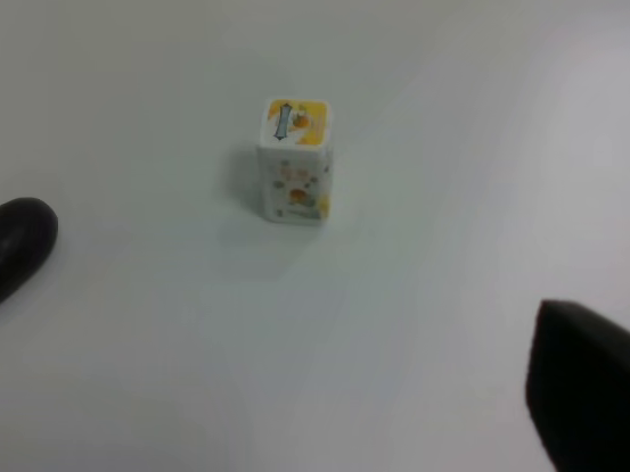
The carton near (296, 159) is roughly 1.6in across.
